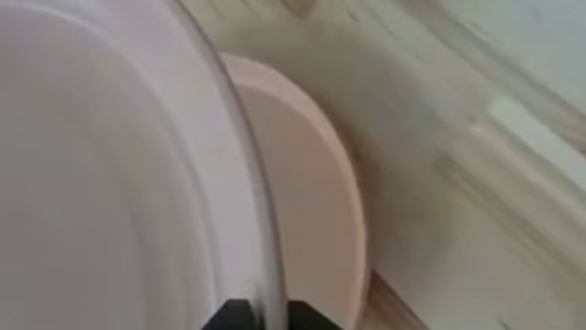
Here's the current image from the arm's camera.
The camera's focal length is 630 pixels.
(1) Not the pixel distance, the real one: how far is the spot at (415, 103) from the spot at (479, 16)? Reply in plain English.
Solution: The spot at (415, 103) and the spot at (479, 16) sit about 4.1 centimeters from each other.
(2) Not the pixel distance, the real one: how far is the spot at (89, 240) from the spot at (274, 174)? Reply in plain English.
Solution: The spot at (89, 240) and the spot at (274, 174) sit about 17.8 centimeters from each other.
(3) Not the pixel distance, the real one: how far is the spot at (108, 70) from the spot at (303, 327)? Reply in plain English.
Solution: The spot at (108, 70) and the spot at (303, 327) sit about 7.4 centimeters from each other.
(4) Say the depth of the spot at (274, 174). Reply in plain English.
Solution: In this image, the depth of the spot at (274, 174) is roughly 30.9 centimeters.
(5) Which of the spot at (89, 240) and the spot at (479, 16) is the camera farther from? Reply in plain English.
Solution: Of the spot at (89, 240) and the spot at (479, 16), the one farther from the camera is the spot at (479, 16).
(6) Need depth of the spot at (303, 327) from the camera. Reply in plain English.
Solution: The depth at the spot at (303, 327) is 9.3 centimeters.
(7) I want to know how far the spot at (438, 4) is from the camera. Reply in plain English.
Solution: The camera is separated from the spot at (438, 4) by 27.5 centimeters.
